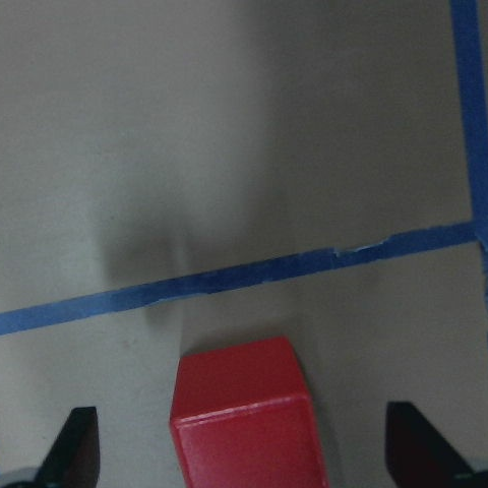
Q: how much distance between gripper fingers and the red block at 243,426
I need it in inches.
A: 0.3 in
